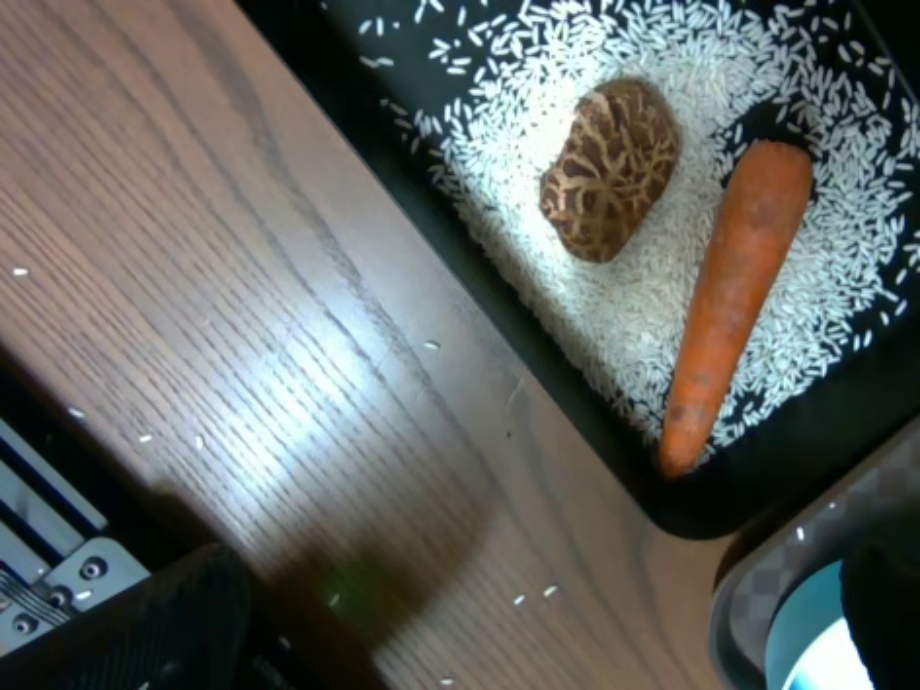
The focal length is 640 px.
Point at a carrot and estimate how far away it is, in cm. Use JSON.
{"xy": [768, 186], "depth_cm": 22.1}
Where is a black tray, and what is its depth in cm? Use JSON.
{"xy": [765, 476], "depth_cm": 26.2}
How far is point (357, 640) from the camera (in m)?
0.294
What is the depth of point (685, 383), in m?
0.248
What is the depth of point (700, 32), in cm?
23.5
